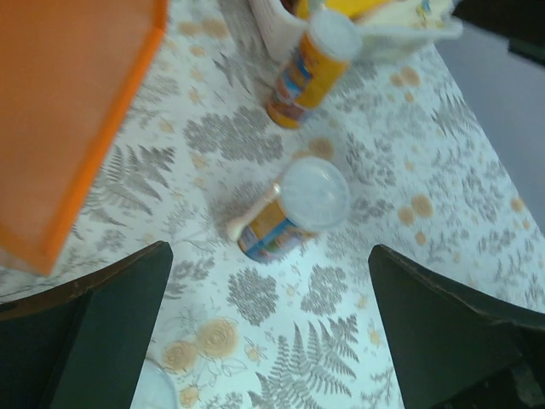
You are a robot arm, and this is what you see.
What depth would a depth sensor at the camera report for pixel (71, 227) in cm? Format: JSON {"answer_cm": 32.6}
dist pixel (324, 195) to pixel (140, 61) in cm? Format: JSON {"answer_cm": 30.1}
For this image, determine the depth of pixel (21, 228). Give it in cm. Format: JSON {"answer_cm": 24.1}
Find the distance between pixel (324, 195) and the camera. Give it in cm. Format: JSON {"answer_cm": 27.5}
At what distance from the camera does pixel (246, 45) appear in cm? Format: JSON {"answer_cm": 49.5}
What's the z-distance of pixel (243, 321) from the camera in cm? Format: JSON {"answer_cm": 35.6}
